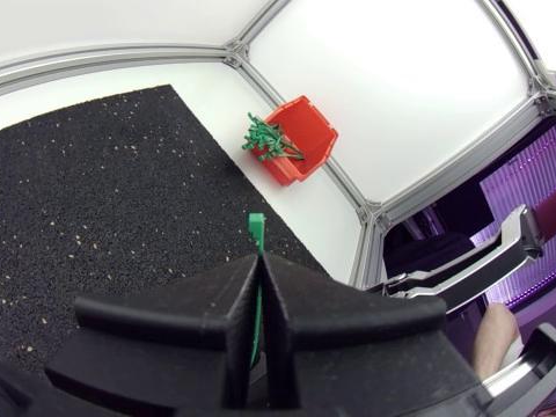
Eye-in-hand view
Measured in 3D, the distance from the point at (121, 266) to the point at (39, 272) is ten centimetres.
Measured in 3D, the distance from the point at (156, 20) to the point at (165, 251) is forty-seven centimetres.
Measured in 3D, the distance from the point at (122, 234) to the point at (232, 172) is twenty-five centimetres.
